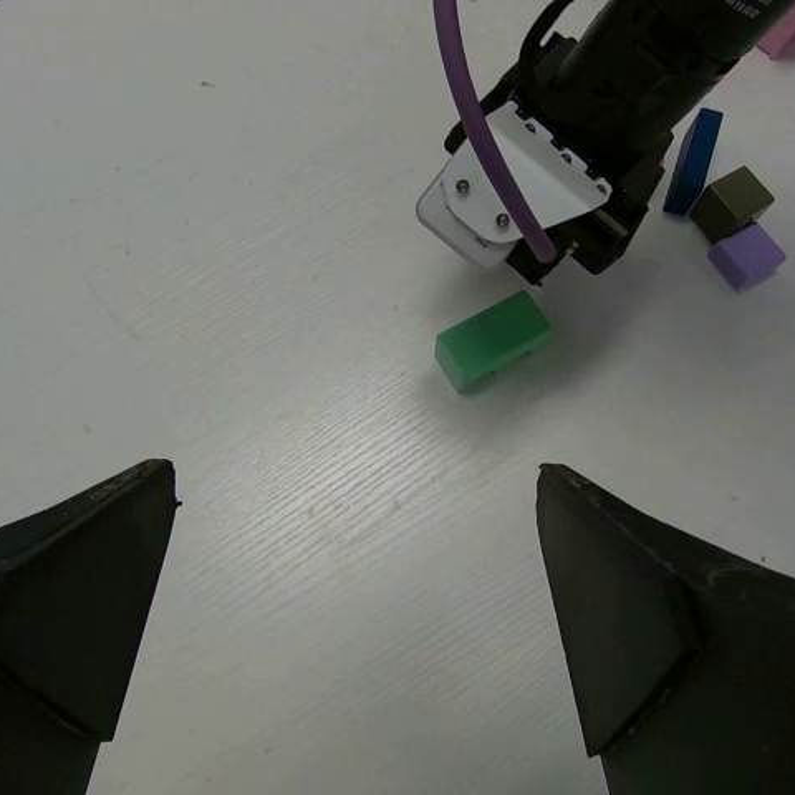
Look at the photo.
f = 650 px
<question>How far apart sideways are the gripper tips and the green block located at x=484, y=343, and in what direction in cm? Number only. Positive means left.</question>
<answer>-6.5</answer>
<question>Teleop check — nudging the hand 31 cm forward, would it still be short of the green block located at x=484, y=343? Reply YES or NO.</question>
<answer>NO.</answer>
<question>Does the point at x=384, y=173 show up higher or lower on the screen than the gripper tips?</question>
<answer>Higher.</answer>
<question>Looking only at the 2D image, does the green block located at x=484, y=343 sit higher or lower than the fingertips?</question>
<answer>Higher.</answer>
